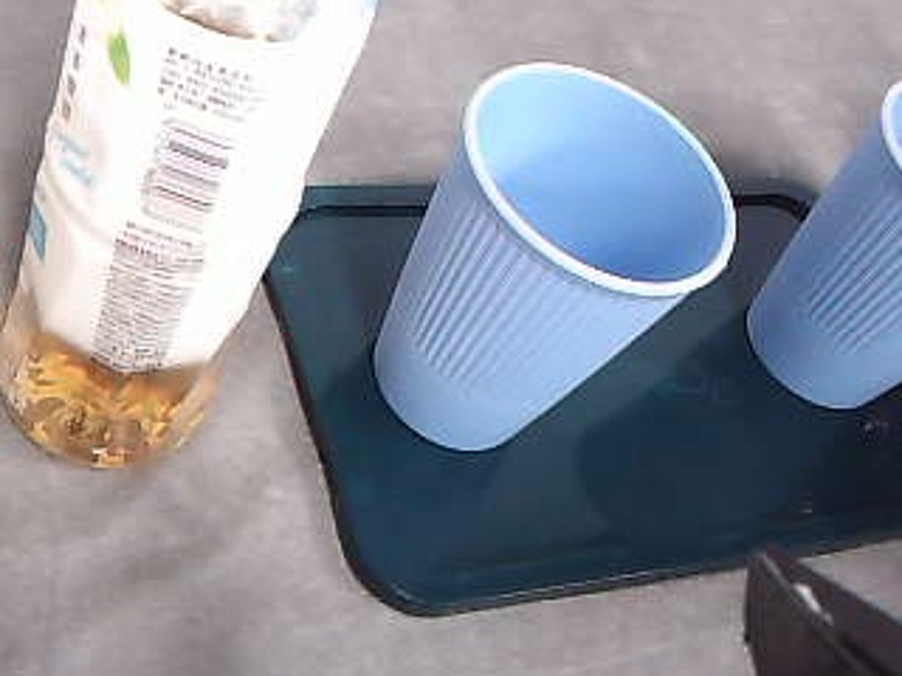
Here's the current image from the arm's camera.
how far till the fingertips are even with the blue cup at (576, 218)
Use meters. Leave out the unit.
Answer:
0.284
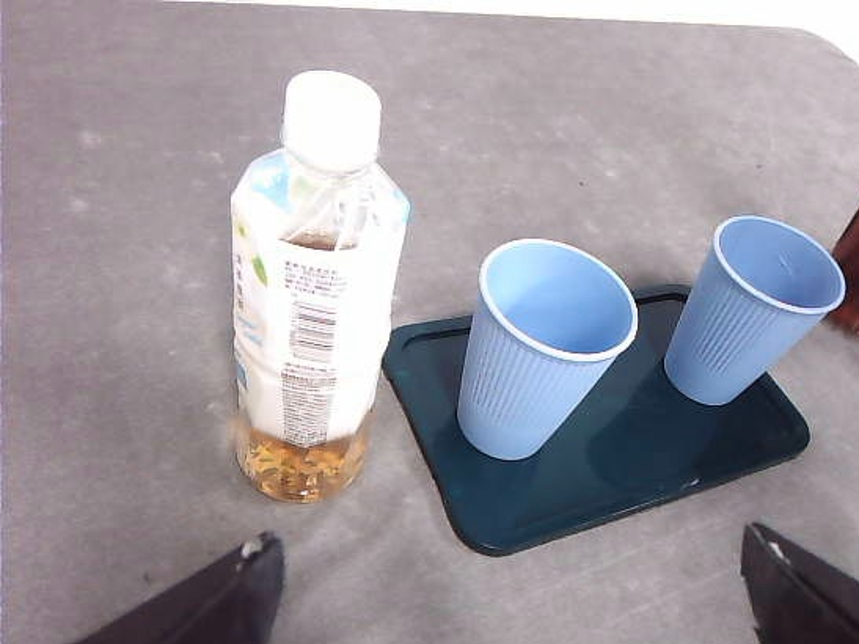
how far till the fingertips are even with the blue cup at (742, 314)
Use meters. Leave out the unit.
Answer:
0.298
